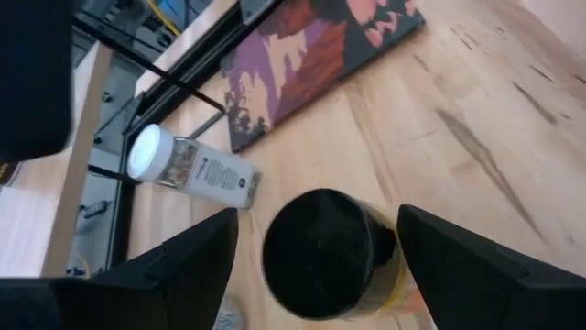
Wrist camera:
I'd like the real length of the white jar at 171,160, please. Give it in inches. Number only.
4.3
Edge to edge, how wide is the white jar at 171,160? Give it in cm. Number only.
4.1
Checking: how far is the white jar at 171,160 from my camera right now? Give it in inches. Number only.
8.7
